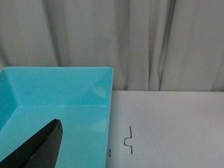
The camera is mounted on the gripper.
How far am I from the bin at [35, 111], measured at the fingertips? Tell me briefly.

Around 44.6 cm to the bin at [35, 111].

